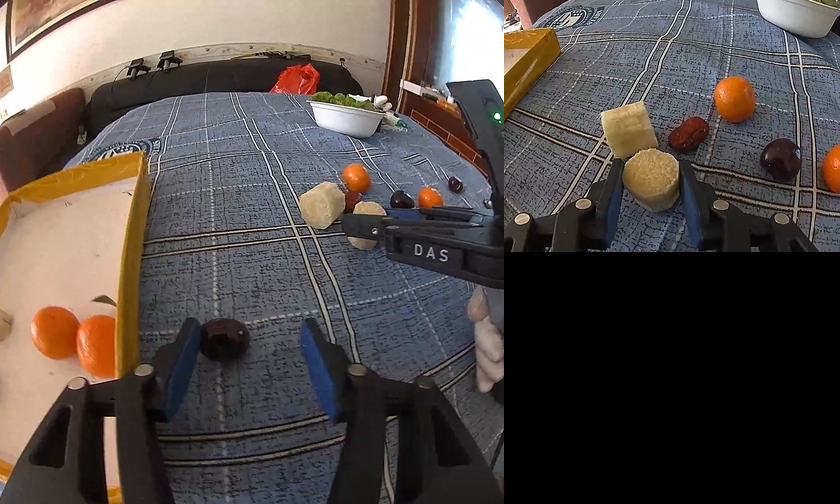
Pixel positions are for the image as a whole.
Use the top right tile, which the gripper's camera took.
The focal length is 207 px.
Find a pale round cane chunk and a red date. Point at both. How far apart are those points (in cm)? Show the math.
Pale round cane chunk: pixel (651, 182), depth ≈ 10.3 cm
Red date: pixel (688, 133), depth ≈ 13.8 cm
Offset in the image plane ≈ 3.4 cm
Depth offset = 13.8 - 10.3 = 3.5 cm
Straight-line distance = sqrt(offset in the image plane^2 + depth offset^2) = sqrt(3.4^2 + 3.5^2) = 4.9 cm
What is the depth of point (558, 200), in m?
0.131
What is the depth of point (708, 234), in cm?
6.5
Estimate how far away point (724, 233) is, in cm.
6.1
